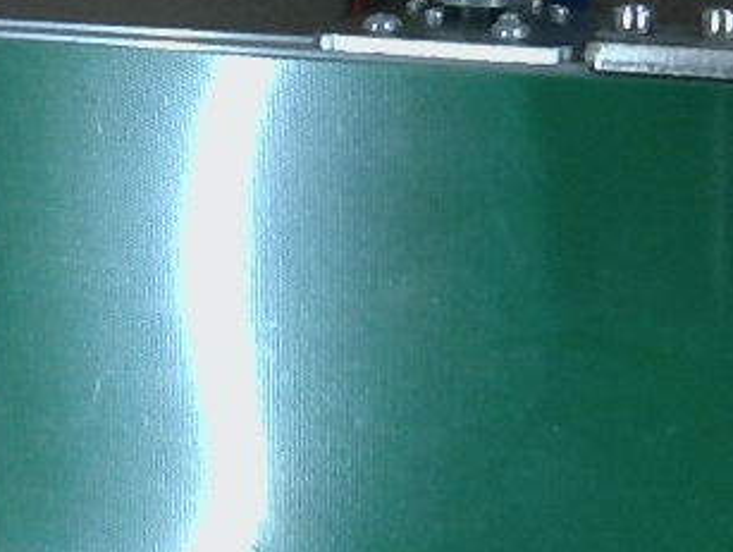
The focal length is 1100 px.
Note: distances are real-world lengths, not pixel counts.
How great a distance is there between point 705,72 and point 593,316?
48 mm

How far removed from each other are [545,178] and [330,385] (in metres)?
0.062

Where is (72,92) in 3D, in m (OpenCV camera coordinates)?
(-0.061, -0.038, 0.223)

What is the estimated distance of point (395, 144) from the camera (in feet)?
0.674

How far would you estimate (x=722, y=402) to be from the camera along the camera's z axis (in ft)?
0.665

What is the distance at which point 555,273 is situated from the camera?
0.204 metres

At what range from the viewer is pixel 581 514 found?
0.217 metres

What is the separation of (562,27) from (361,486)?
0.100m

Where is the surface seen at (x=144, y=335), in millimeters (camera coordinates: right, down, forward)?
(-47, 13, 236)

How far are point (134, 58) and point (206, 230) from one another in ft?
0.123

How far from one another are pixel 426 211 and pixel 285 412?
5.4 centimetres

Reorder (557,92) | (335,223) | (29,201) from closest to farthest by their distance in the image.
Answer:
(557,92) < (335,223) < (29,201)

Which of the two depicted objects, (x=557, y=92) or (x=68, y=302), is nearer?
(x=557, y=92)

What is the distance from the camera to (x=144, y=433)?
0.243 metres

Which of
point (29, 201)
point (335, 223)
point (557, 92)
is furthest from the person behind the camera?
point (29, 201)

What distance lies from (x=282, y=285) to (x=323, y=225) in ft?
0.052

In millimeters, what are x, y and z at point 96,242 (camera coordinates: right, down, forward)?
(-57, -7, 232)

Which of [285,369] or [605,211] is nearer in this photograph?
[605,211]

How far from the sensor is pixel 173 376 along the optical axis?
0.237 m

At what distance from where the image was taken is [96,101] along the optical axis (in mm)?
222

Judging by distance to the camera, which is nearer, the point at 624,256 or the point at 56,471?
the point at 624,256

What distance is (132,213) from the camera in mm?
227

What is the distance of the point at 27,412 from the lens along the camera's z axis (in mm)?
251
